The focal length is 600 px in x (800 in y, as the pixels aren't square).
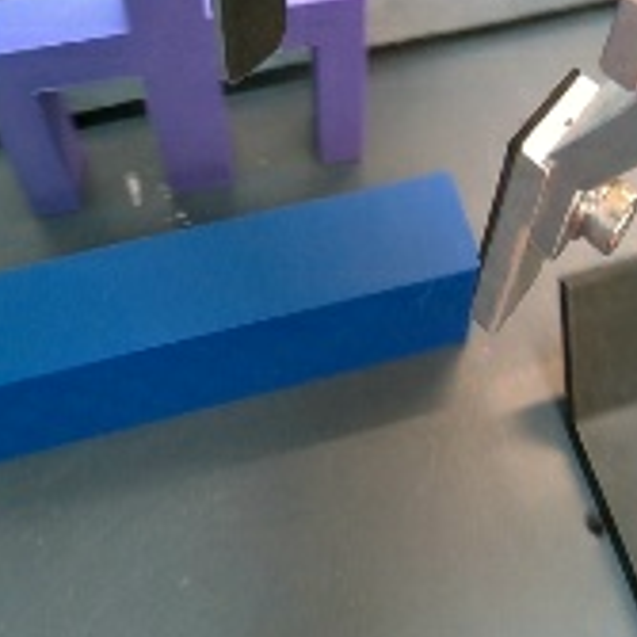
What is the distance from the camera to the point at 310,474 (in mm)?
218

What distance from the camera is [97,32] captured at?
8.91 inches

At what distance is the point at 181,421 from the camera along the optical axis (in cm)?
22.9

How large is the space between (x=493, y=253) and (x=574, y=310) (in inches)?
3.31

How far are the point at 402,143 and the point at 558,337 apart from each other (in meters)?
0.103

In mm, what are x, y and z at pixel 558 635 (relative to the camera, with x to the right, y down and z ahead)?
(77, 76, 193)

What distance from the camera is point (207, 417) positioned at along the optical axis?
23.0 centimetres

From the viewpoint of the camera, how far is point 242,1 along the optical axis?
0.171 m

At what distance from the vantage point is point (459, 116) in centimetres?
29.8

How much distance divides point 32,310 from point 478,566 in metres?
0.166

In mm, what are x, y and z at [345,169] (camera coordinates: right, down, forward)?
(13, -54, 284)

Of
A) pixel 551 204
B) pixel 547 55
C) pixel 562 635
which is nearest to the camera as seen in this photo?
pixel 551 204

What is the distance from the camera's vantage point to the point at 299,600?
20.0cm

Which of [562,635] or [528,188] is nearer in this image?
[528,188]

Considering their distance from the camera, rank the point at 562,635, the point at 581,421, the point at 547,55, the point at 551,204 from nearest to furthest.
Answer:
the point at 551,204
the point at 562,635
the point at 581,421
the point at 547,55

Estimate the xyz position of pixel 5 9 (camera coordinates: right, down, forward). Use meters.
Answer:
(-0.126, -0.093, 0.235)

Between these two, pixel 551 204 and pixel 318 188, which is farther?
pixel 318 188

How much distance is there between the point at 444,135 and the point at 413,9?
0.194 ft

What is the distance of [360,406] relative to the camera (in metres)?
0.230

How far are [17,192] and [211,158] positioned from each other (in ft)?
0.318

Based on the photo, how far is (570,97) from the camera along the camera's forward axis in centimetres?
11.9

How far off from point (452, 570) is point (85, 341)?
0.136m

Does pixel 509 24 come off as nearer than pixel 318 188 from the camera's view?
No
